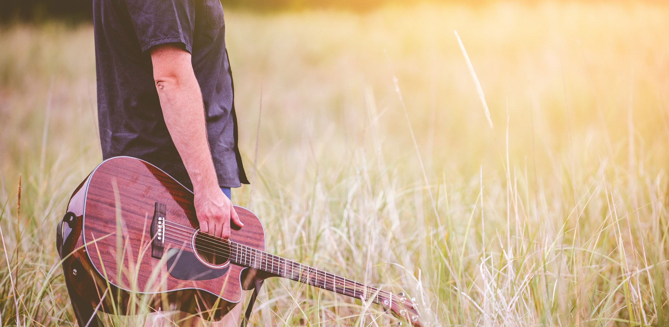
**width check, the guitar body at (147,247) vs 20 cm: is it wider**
Yes

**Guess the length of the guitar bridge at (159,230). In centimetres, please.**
The longest measurement of the guitar bridge at (159,230) is around 14 cm.

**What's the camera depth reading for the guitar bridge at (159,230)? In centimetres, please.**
In camera coordinates, the guitar bridge at (159,230) has a depth of 117 cm.

